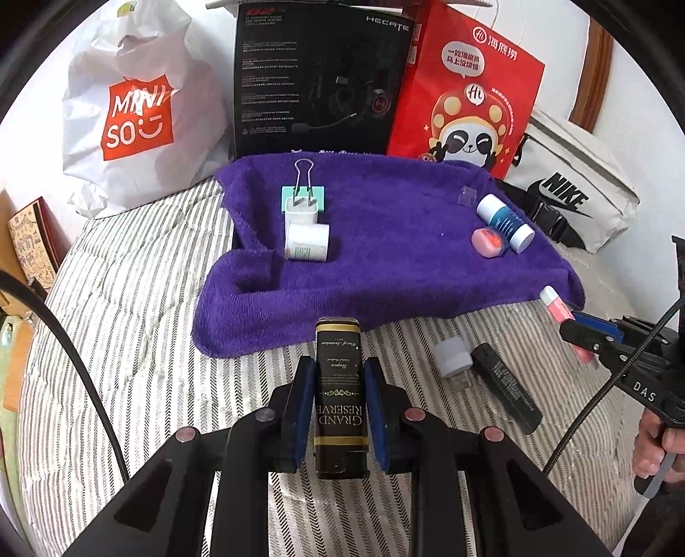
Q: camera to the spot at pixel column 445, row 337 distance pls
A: Measured from the camera, the spot at pixel column 445, row 337 is 17.9 cm away.
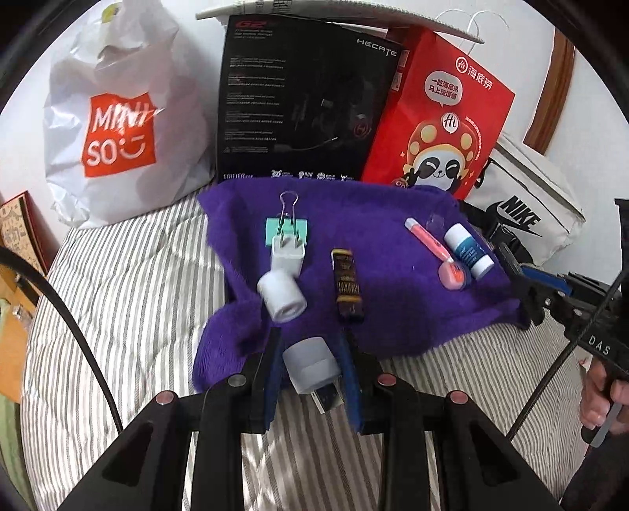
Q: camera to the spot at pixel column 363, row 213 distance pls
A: Measured from the camera, the spot at pixel column 363, row 213 is 30.0 cm away.
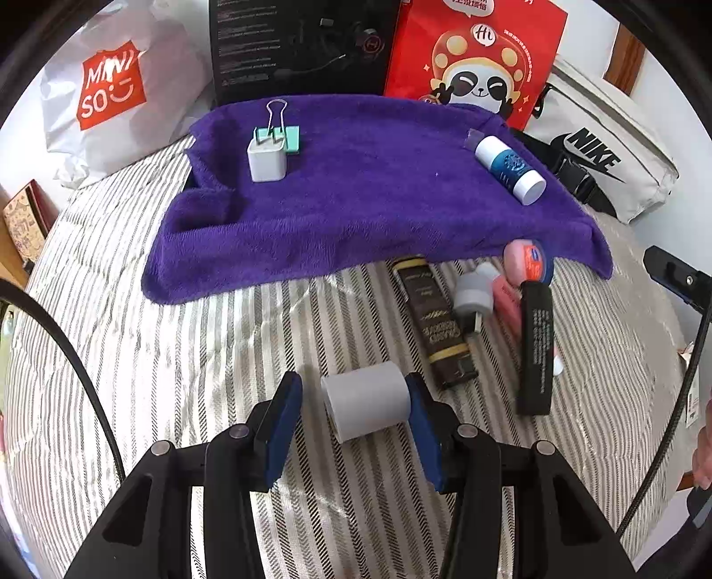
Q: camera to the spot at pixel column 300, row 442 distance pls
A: Measured from the camera, the spot at pixel column 300, row 442 is 11.2 cm away.
